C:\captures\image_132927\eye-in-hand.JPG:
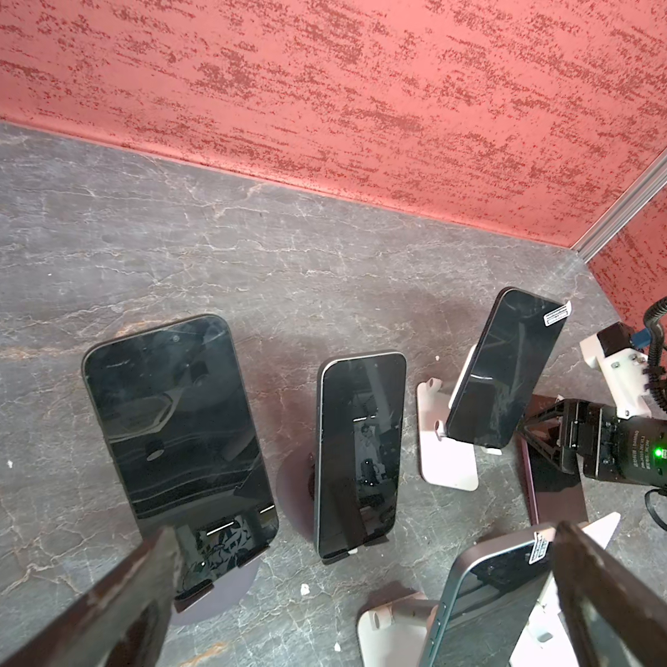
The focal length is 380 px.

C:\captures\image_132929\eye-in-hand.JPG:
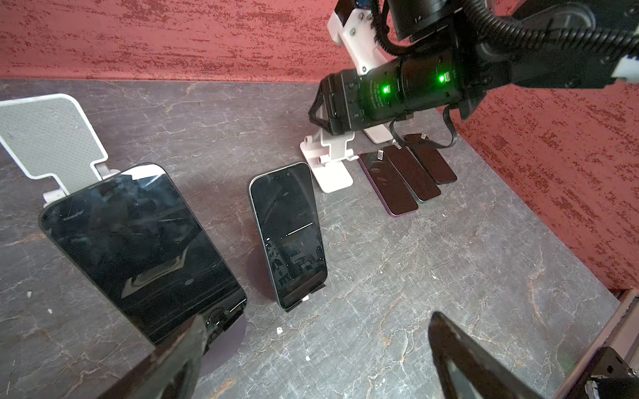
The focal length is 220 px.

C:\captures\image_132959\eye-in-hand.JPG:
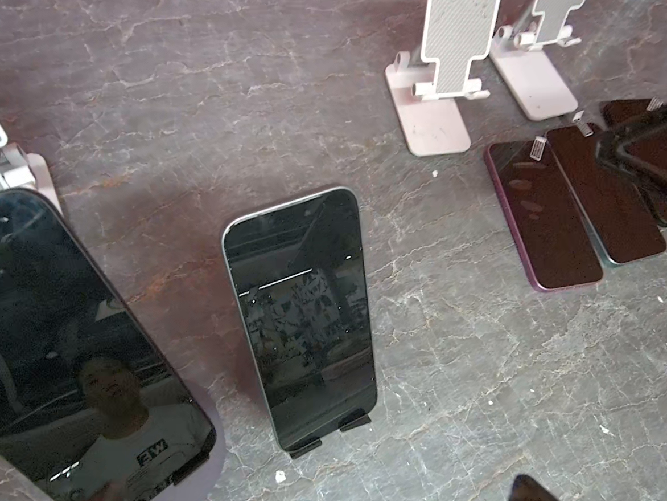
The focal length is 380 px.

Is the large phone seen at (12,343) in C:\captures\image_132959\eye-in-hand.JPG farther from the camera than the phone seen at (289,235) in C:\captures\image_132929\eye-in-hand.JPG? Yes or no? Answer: No.
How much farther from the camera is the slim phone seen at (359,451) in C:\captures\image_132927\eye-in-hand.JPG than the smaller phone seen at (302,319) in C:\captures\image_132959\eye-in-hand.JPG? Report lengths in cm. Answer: 7.1
